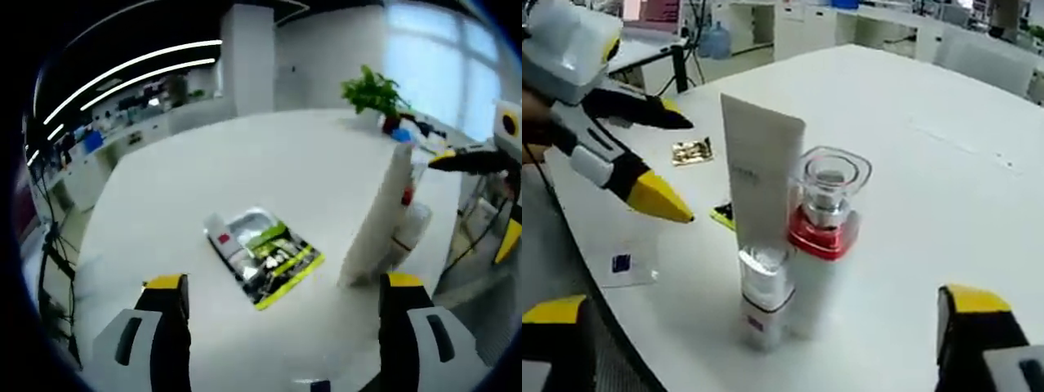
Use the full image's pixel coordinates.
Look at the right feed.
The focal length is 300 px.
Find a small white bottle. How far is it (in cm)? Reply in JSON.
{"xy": [760, 299], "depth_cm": 16.5}
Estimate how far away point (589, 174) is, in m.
0.18
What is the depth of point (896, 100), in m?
0.64
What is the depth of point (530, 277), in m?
0.25
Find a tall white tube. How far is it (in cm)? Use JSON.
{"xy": [760, 164], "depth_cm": 17.4}
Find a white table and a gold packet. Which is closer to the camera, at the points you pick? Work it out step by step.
White table: pixel (997, 191), depth: about 36.4 cm
Gold packet: pixel (692, 153), depth: about 47.0 cm
Comparison: 36.4 < 47.0
Answer: white table
